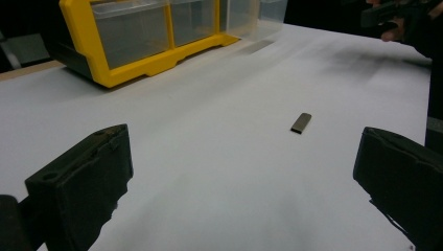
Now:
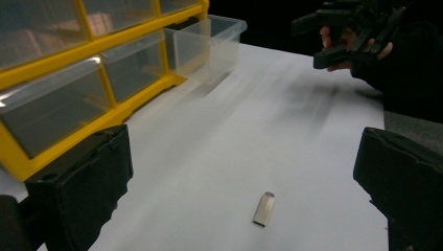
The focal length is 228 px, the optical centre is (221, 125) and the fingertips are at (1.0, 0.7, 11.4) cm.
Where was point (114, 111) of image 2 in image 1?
[171, 51]
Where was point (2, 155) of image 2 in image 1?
[93, 55]
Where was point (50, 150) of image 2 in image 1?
[122, 67]
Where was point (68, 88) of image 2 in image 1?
[141, 20]
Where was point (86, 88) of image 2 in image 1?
[150, 32]
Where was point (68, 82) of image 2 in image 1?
[144, 9]
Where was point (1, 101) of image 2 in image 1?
[98, 9]
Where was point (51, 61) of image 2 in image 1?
out of view
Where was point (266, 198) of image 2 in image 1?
[304, 116]
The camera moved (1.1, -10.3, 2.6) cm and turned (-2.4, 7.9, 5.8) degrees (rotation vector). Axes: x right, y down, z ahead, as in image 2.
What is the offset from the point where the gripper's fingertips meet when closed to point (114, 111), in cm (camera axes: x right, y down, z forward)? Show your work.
Match in image 1: (171, 51)
Lens distortion: small
Corrected for the turn = (171, 51) rotated by (2.4, -7.9, -5.8) degrees = (128, 44)
Disparity in y = 44 − 111 = -67 px
Pixels from centre = 44 − 125 = -81 px
Depth = (focal length × move down − pixels from centre × move ahead) / disparity = (228 × (-10.3) − (-81) × 2.6) / (-67) = (-2348.4 − (-210.6)) / (-67) = -2137.8 / (-67) = 31.9 cm
Right of the camera = (x − centre x) × depth / focal length = (114 − 221) × 31.9 / 228 = -15.0 cm
Down from the camera = (y − centre y) × depth / focal length = (111 − 125) × 31.9 / 228 = -2.0 cm
From the fingertips = (right, down, depth) − fingertips = (-15.0, -2.0, 31.9) − (1.0, 0.7, 11.4) = (-16.0, -2.7, 20.5) cm
Between the fingers? no
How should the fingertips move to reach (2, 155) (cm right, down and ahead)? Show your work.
Match in image 1: (93, 55)
Lens distortion: small
Corrected for the turn = (93, 55) rotated by (2.4, -7.9, -5.8) degrees = (38, 54)
Disparity in y = 54 − 155 = -101 px
Pixels from centre = 54 − 125 = -71 px
Depth = (focal length × move down − pixels from centre × move ahead) / disparity = (228 × (-10.3) − (-71) × 2.6) / (-101) = (-2348.4 − (-184.6)) / (-101) = -2163.8 / (-101) = 21.4 cm
Right of the camera ≈ -20.8 cm
Down from the camera ≈ 2.8 cm
From the fingertips = (right, down, depth) − fingertips = (-20.8, 2.8, 21.4) − (1.0, 0.7, 11.4) = (-21.8, 2.1, 10.0) cm
Between the fingers? no
